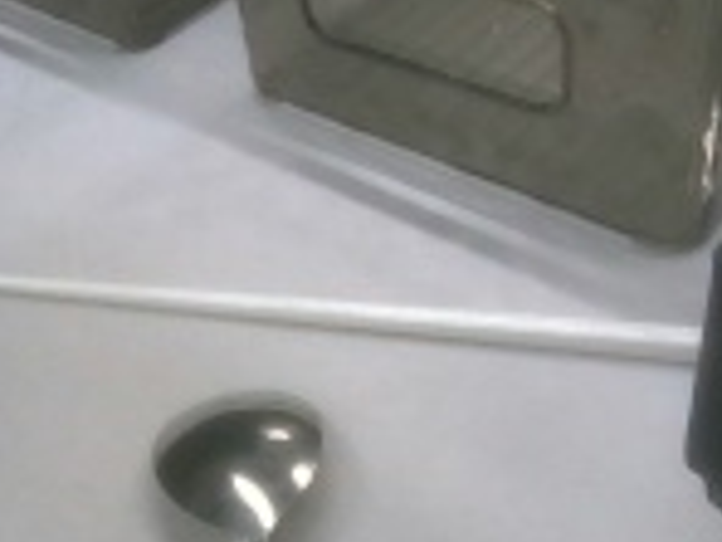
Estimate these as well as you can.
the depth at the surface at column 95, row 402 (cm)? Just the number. 25.2
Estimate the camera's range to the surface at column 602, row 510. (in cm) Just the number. 22.2
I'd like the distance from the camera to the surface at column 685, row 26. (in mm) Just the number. 230
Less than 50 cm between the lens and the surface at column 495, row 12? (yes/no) Yes.
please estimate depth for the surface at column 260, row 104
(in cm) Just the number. 34.0
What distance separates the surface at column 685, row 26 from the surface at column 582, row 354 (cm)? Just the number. 7.6
